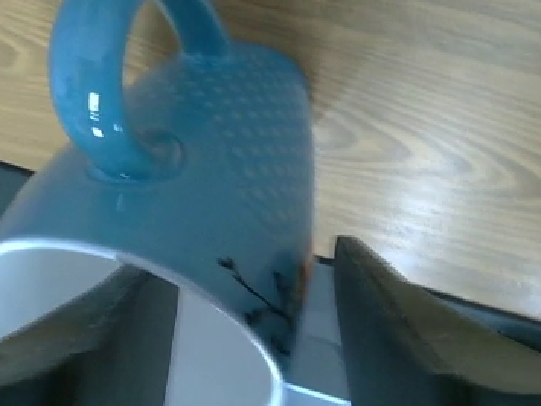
Query: farther from camera: the spot at 198,113 or the spot at 532,138?
Result: It would be the spot at 532,138.
Query: At what distance from the camera does the spot at 128,264 appear?
Result: Around 4.9 inches.
Query: Need to know if the spot at 226,370 is further from the camera than the spot at 89,74. Reply YES or NO.
Result: YES.
Query: Report the depth value at the spot at 137,283.
Result: It's about 4.5 inches away.
Query: Could you estimate how far the spot at 179,162 is from the camera?
Result: Approximately 5.0 inches.
